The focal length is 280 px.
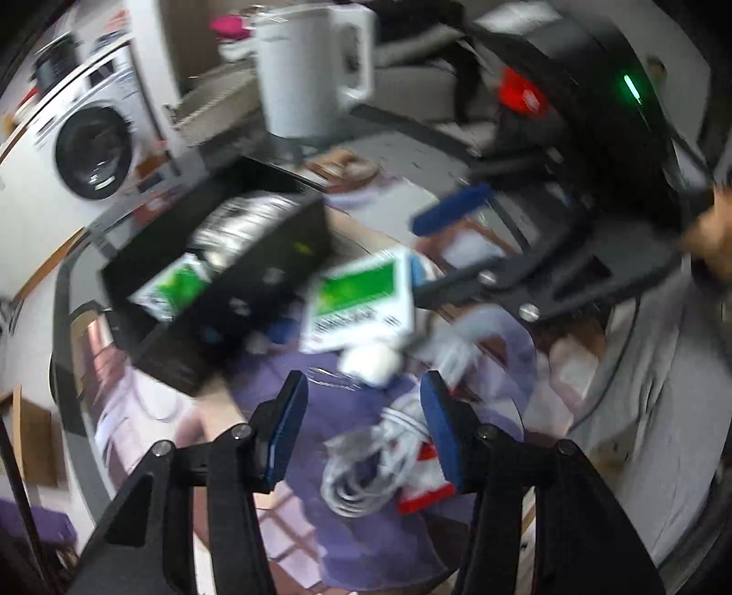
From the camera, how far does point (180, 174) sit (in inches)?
14.68

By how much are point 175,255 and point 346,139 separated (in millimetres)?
297

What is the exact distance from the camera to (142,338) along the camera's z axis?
0.156 m

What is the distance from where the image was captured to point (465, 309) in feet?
0.709

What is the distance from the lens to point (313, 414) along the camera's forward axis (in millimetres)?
177

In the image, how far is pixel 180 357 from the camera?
0.152 meters

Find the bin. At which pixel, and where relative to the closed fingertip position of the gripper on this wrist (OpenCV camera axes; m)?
[256, 293], offset (-0.075, -0.042, 0.057)

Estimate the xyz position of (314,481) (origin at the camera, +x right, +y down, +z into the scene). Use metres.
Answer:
(-0.032, 0.114, 0.153)

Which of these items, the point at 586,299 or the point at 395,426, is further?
the point at 395,426

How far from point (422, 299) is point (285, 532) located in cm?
17.5

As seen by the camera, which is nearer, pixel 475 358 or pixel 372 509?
pixel 372 509

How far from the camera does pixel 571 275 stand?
0.087 meters

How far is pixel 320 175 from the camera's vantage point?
31.3 centimetres

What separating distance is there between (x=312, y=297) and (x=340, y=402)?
8.6 cm

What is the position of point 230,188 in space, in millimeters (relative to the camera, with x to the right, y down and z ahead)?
(-129, -112, 233)

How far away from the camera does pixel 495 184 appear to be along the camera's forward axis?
142mm

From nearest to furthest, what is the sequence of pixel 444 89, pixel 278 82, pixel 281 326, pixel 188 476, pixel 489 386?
pixel 188 476 < pixel 489 386 < pixel 281 326 < pixel 278 82 < pixel 444 89

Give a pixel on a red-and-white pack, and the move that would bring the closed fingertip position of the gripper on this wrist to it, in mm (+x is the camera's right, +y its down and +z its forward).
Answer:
(428, 485), offset (37, 68, 2)

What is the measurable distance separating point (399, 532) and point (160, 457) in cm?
15.0
